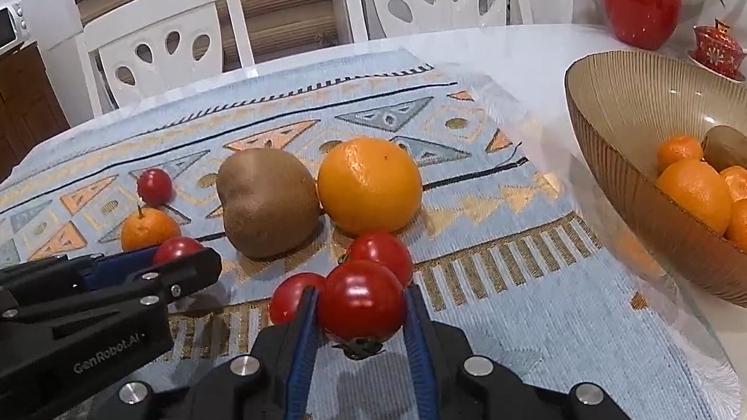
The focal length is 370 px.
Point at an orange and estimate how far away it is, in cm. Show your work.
Location: (370, 183)
Endpoints: (318, 190), (421, 180)
Apparent size = √((421 - 318)² + (190 - 180)²) = 103 px
Actual size ≈ 5.5 cm
Distance from the camera = focal length × actual size / apparent size = 370 × 5.5 / 103 = 19.8 cm
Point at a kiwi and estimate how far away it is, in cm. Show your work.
Location: (266, 189)
Endpoints: (259, 148), (279, 255)
Apparent size = √((279 - 259)² + (255 - 148)²) = 109 px
Actual size ≈ 5.9 cm
Distance from the camera = focal length × actual size / apparent size = 370 × 5.9 / 109 = 20.0 cm
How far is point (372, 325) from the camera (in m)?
0.108
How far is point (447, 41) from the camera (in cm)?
50.6
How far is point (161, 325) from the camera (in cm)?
10.1
